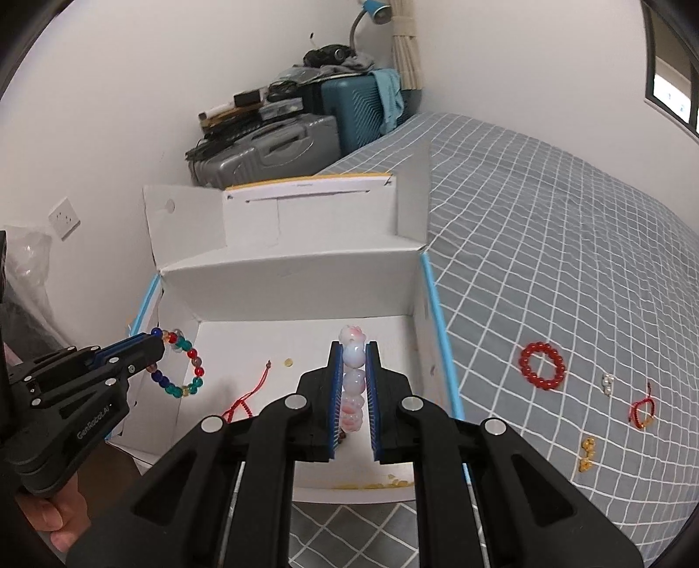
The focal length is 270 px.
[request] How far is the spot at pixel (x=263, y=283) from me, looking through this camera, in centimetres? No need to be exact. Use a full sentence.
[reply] Measured from the camera, the spot at pixel (x=263, y=283) is 31 centimetres away.
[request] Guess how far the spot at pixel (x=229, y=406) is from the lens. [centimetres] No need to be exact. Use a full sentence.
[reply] In this image, the depth of the spot at pixel (x=229, y=406) is roughly 29 centimetres.
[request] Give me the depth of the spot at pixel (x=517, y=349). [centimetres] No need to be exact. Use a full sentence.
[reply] The distance between the lens and the spot at pixel (x=517, y=349) is 31 centimetres.
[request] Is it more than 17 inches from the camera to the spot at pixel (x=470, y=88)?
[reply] Yes.
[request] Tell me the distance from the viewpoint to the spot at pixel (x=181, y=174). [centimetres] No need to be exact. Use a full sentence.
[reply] Measured from the camera, the spot at pixel (x=181, y=174) is 66 centimetres away.
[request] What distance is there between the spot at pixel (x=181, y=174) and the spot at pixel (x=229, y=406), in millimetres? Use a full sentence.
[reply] Measured point to point, the spot at pixel (x=181, y=174) and the spot at pixel (x=229, y=406) are 738 millimetres apart.
